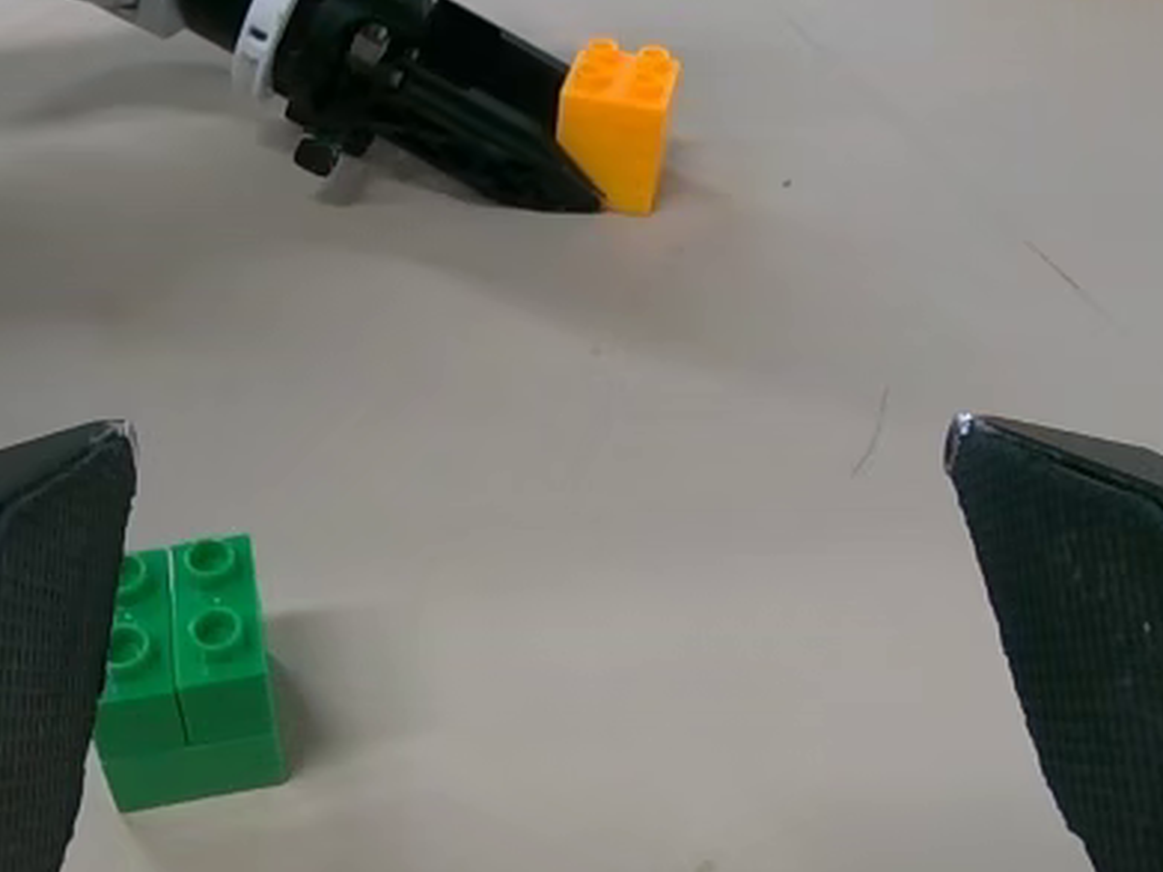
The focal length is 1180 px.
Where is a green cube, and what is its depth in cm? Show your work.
Pixel: (224, 691)
Endpoints: (207, 539), (229, 740)
Apparent size = √((229 - 207)² + (740 - 539)²) = 202 px
True size ≈ 3.5 cm
Depth = focal length × true size / apparent size = 1180 × 3.5 / 202 = 20.4 cm
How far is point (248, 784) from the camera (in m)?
0.22
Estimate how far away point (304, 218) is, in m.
0.35
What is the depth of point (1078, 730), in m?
0.08
